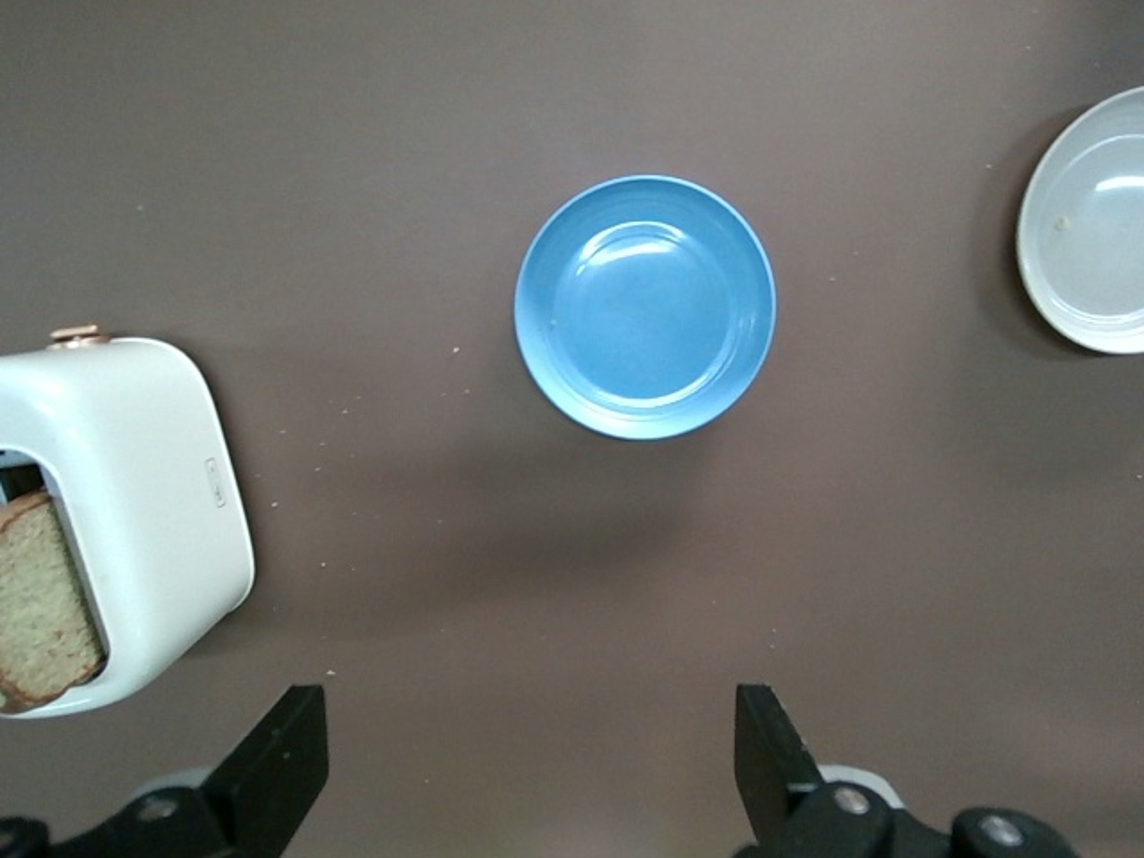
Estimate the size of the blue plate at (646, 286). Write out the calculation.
Actual size ≈ 19.6 cm
Opposite edges: (645, 177), (645, 438)
Size in the image = 438 − 177 = 261 px
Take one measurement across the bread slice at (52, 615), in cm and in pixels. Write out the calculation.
Actual size ≈ 11.0 cm
Opposite edges: (52, 503), (52, 699)
Size in the image = 699 − 503 = 196 px
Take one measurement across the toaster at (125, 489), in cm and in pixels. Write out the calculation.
Actual size ≈ 24.1 cm
Opposite edges: (121, 339), (132, 693)
Size in the image = √((132 − 121)² + (693 − 339)²) = 354 px
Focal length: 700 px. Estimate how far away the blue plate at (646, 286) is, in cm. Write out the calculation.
Depth = focal length × actual size / size in the image = 700 × 19.6 / 261 = 52.6 cm
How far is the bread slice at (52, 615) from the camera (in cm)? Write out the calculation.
Depth = focal length × actual size / size in the image = 700 × 11.0 / 196 = 39.3 cm
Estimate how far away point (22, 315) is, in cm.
53.2
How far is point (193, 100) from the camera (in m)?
0.506
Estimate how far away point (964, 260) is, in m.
0.548
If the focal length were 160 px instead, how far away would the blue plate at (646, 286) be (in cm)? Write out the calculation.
Depth = focal length × actual size / size in the image = 160 × 19.6 / 261 = 12.0 cm
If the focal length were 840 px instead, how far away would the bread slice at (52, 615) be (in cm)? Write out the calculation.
Depth = focal length × actual size / size in the image = 840 × 11.0 / 196 = 47.1 cm
